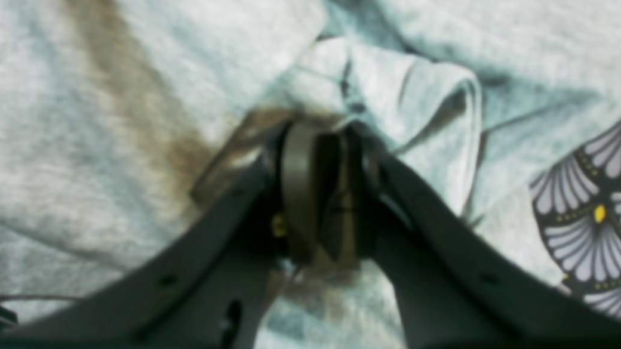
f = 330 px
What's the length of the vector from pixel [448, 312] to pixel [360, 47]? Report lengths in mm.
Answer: Approximately 80 mm
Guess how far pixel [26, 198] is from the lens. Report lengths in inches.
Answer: Approximately 4.3 in
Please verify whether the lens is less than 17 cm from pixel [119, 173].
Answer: Yes
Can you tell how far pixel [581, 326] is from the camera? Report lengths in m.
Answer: Approximately 0.045 m
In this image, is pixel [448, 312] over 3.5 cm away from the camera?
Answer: Yes
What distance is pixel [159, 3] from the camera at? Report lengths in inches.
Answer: Approximately 3.9 in
